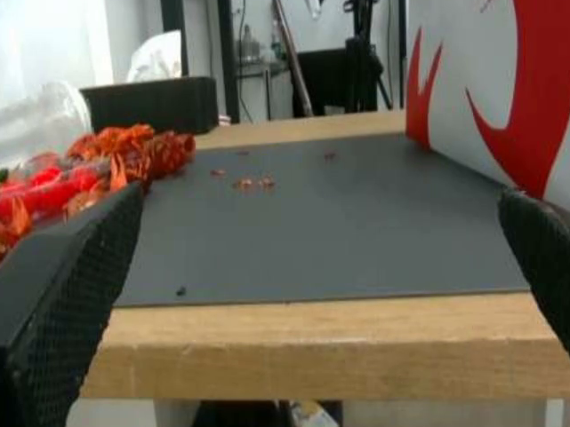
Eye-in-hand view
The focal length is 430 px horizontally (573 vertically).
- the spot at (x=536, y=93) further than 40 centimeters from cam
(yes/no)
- No.
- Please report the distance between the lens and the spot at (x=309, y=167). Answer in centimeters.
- 46.3 centimeters.
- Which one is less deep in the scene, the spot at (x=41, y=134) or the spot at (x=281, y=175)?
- The spot at (x=281, y=175).
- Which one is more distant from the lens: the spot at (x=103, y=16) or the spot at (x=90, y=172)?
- The spot at (x=103, y=16).
